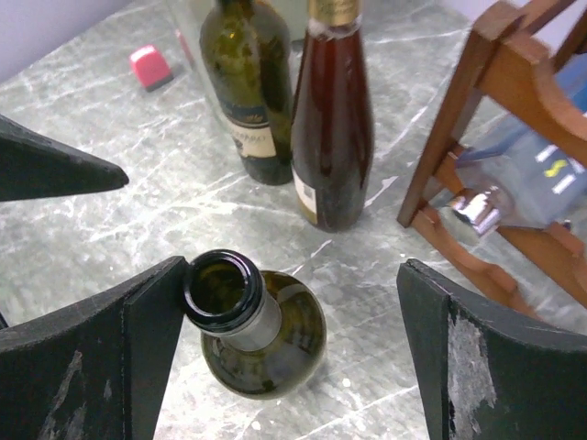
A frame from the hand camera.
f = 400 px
Comparing the surface at column 14, row 227 and the surface at column 306, row 49, the smaller distance from the camera belongs to the surface at column 306, row 49.
Along the camera's viewing axis, the surface at column 46, row 40 is 60cm out.
The photo places the surface at column 325, row 127 at a depth of 29cm.
The 3D distance between the surface at column 78, row 187 and the surface at column 325, row 127 comes to 17cm.
Measured from the camera, the farther of the surface at column 581, row 79 and the surface at column 78, row 187 is the surface at column 581, row 79.
Seen from the camera, the surface at column 257, row 366 lies at a depth of 21cm.
